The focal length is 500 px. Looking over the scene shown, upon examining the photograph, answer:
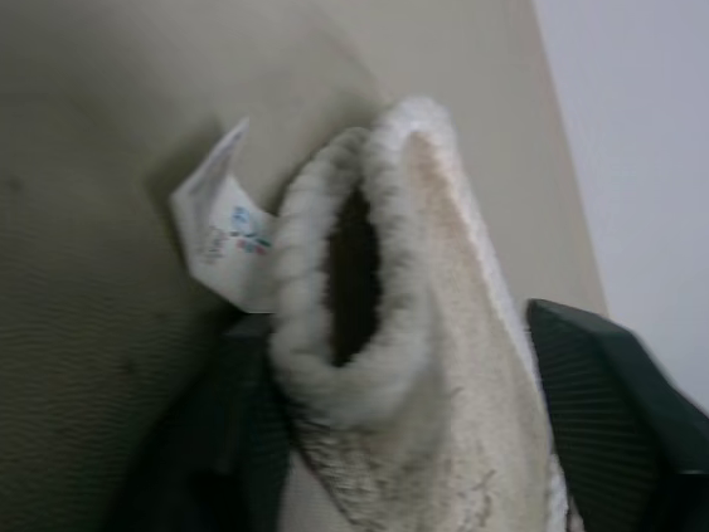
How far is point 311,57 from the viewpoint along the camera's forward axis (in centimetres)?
11.7

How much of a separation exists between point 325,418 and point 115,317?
0.034 m

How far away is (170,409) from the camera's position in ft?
0.239

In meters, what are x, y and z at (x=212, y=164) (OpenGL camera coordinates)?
(-0.023, 0.017, -0.083)

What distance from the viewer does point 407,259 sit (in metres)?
0.086

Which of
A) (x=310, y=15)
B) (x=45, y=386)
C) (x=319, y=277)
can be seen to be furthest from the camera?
(x=310, y=15)

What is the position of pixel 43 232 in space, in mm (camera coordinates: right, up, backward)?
(-42, 5, -67)

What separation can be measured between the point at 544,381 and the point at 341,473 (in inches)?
1.47

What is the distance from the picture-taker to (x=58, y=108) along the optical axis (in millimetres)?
70

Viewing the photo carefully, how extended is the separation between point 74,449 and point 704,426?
85mm

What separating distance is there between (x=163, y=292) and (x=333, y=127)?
61mm

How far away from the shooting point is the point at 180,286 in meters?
0.080

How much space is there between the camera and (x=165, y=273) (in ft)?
0.259

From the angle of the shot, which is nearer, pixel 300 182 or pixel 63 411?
pixel 63 411

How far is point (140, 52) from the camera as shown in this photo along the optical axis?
0.081 m

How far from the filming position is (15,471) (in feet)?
0.204

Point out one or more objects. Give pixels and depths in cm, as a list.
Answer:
- small white label (224, 229): 8.5 cm

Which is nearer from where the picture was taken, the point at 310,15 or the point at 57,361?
the point at 57,361
